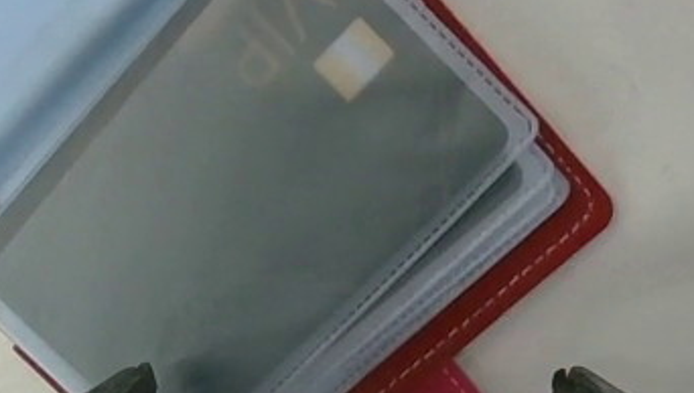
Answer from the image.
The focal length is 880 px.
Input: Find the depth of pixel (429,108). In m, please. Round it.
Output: Approx. 0.15 m
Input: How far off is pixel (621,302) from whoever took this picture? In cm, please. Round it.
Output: Approx. 16 cm
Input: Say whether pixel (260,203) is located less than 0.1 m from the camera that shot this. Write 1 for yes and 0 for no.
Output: 0
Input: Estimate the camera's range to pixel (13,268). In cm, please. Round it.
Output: Approx. 16 cm
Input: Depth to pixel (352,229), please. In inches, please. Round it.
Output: Approx. 6 in
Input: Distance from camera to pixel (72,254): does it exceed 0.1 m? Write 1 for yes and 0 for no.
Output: 1
